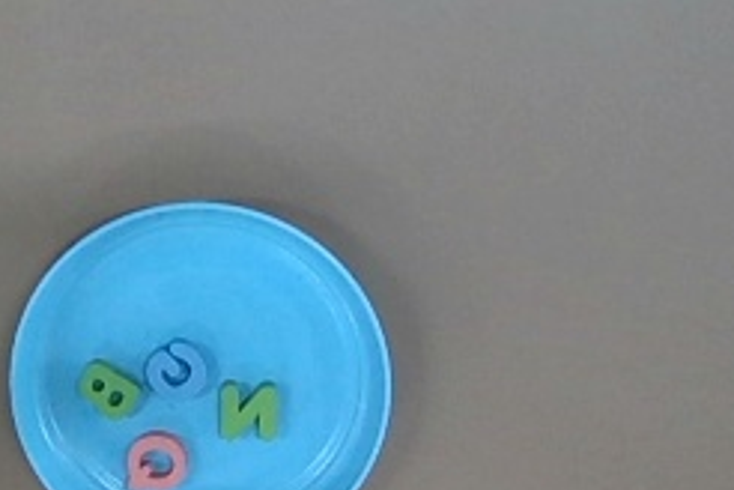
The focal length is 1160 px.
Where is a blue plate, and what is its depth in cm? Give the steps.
Pixel: (198, 371)
Edges: (13, 385), (389, 385)
Size in pixels = 389 - 13 = 376 px
Actual size ~ 19.6 cm
Distance from the camera = focal length * actual size / size in pixels = 1160 * 19.6 / 376 = 60.5 cm
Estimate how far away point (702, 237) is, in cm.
59.9
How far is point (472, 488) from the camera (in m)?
0.630
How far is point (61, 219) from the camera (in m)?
0.607
